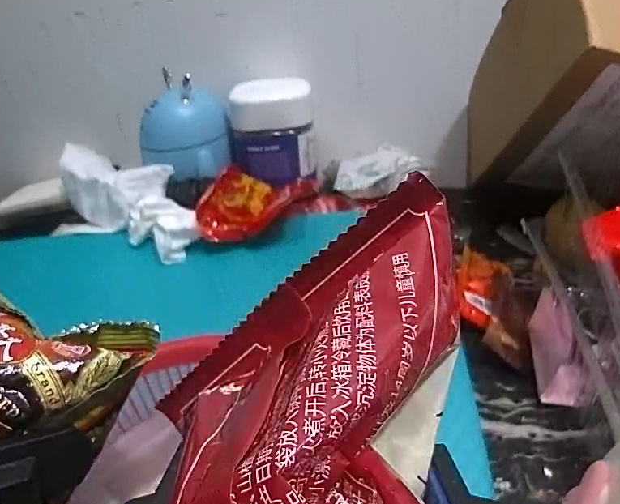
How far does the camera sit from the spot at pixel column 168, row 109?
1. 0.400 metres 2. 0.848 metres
1
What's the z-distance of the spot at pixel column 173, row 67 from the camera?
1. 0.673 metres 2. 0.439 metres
2
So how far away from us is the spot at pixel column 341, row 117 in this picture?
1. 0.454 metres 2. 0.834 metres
1
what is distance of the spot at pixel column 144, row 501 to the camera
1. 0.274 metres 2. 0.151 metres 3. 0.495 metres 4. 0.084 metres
4
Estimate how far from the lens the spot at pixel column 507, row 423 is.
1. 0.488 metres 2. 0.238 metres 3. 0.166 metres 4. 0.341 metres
2
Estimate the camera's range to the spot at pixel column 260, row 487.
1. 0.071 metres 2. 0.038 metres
1
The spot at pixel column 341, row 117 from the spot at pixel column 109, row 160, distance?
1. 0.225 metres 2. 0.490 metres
1
